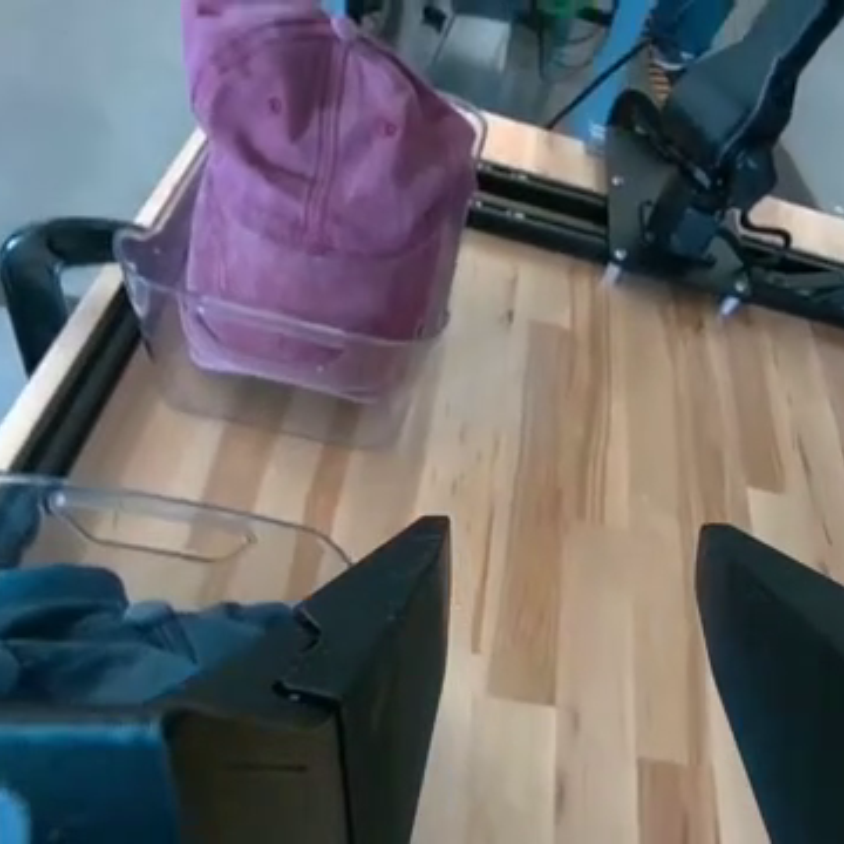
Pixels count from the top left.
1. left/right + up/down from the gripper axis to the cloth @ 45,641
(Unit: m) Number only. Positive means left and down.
[0.178, 0.104]
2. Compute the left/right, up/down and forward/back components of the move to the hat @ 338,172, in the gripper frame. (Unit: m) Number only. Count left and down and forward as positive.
[0.116, -0.046, 0.354]
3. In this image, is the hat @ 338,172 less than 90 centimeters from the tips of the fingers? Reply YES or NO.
YES
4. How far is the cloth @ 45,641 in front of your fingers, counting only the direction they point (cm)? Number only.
12.5
